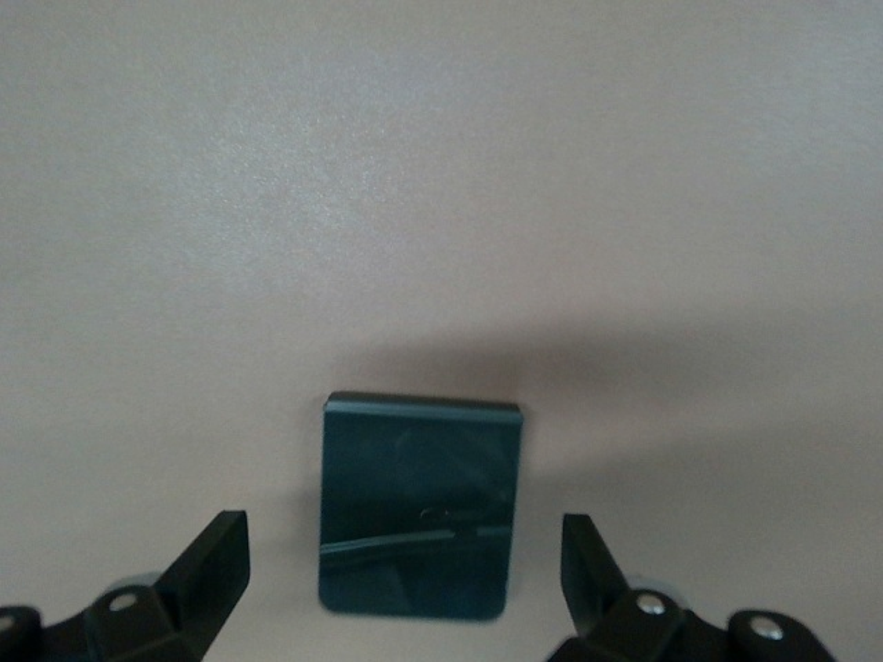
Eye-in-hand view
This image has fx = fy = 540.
Is the phone seen at (420, 505) more than 2 inches in width? Yes or no?
Yes.

